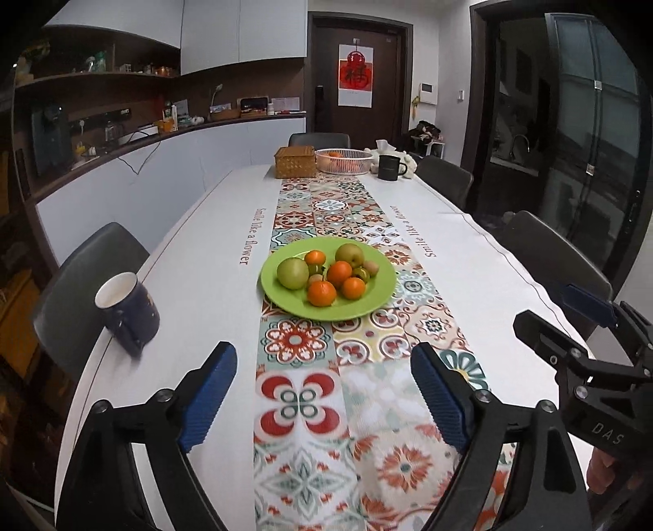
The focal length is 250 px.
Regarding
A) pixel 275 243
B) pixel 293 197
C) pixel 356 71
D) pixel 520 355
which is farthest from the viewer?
pixel 356 71

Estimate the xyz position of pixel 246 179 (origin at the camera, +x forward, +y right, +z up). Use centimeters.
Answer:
(92.8, -31.3, 39.6)

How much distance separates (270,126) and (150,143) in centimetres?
98.2

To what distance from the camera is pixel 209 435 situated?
0.685 feet

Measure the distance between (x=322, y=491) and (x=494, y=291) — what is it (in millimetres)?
439

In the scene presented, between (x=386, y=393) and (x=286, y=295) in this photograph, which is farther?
(x=286, y=295)

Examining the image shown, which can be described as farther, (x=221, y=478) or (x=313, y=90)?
(x=313, y=90)

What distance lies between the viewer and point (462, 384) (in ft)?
0.25

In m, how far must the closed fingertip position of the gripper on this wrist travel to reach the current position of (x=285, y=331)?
0.21

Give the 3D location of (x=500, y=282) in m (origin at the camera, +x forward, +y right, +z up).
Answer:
(0.425, 0.364, -0.009)

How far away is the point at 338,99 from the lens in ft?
6.36

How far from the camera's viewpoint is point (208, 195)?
801 millimetres

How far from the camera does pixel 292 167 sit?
89.2 cm

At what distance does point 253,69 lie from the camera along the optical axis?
5.025 feet

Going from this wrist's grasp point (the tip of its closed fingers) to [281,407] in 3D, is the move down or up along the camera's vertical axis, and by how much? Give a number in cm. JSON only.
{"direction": "down", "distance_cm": 10.6}

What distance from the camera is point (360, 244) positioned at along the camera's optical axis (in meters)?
0.47

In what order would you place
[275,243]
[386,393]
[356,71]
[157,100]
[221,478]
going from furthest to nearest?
[356,71] > [157,100] > [275,243] > [386,393] > [221,478]

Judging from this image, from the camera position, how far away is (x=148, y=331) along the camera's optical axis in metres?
0.29

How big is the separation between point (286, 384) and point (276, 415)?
0.04 meters

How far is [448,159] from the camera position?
1841 mm

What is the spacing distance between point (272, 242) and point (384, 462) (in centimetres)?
44.6

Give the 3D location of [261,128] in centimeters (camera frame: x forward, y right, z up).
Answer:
(167.9, -48.6, 116.8)

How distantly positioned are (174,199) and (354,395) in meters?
1.60

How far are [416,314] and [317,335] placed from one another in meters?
0.15

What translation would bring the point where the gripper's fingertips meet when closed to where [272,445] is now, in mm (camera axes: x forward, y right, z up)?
(78, -52, -134)

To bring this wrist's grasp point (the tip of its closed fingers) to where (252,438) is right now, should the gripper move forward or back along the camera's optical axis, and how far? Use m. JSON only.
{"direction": "forward", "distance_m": 0.082}

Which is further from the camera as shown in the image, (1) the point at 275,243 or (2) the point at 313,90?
(2) the point at 313,90
